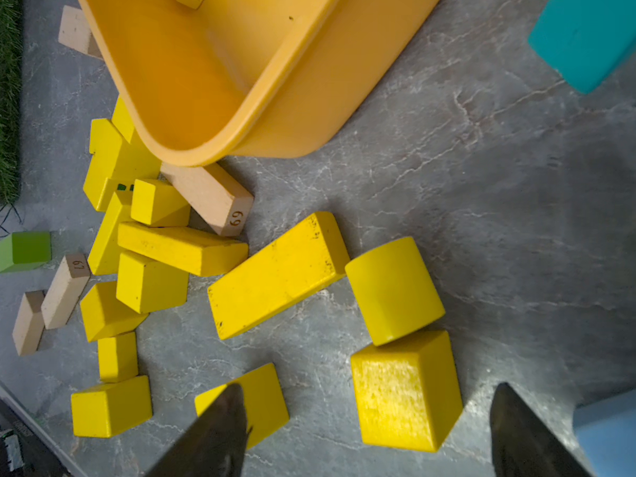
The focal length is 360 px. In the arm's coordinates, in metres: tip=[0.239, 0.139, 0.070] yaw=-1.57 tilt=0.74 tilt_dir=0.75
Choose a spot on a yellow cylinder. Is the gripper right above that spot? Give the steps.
Yellow cylinder: at (394, 289)
Where the gripper would land: (411, 369)
Gap right in the picture ~ -0.008 m
Gap up in the picture ~ 0.024 m
Picture right, in the arm's axes = (cos(yaw), sin(yaw)) = (cos(-1.57), sin(-1.57)) = (0.001, -1.000)
Picture up, in the arm's axes = (-sin(yaw), cos(yaw)) = (1.000, 0.001)
Move = gap right * picture right + gap up * picture up = -0.008 * (0.001, -1.000) + 0.024 * (1.000, 0.001) = (0.024, 0.008) m
Goal = tip + move = (0.239, 0.139) + (0.024, 0.008) = (0.263, 0.147) m
Distance to move = sqrt(0.024**2 + 0.008**2) = 0.025 m
Lined up (within 0.02 m)? 0.025 >= 0.02, so no
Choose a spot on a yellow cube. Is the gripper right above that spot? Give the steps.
Yellow cube: at (406, 391)
Where the gripper would land: (411, 369)
Gap right in the picture ~ -0.002 m
Gap up in the picture ~ -0.007 m
Picture right, in the arm's axes = (cos(yaw), sin(yaw)) = (cos(-1.57), sin(-1.57)) = (0.001, -1.000)
Picture up, in the arm's axes = (-sin(yaw), cos(yaw)) = (1.000, 0.001)
Move = gap right * picture right + gap up * picture up = -0.002 * (0.001, -1.000) + (-0.007) * (1.000, 0.001) = (-0.007, 0.002) m
Goal = tip + move = (0.239, 0.139) + (-0.007, 0.002) = (0.232, 0.141) m
Distance to move = sqrt((-0.007)**2 + 0.002**2) = 0.007 m
Lined up (within 0.02 m)? 0.007 < 0.02, so yes
